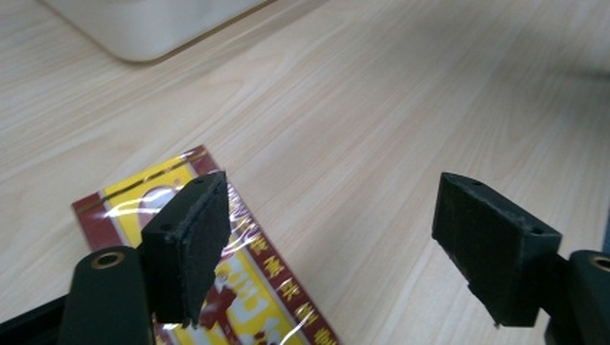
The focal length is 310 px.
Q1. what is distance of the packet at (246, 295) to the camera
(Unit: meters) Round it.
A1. 0.12 meters.

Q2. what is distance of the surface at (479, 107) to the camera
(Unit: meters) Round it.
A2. 0.23 meters.

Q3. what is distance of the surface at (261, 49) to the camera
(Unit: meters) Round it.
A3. 0.23 meters.

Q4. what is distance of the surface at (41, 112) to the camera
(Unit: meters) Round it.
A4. 0.17 meters.

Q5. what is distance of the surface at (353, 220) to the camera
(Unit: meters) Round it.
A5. 0.17 meters.

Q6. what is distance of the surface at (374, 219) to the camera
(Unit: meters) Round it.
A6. 0.17 meters.

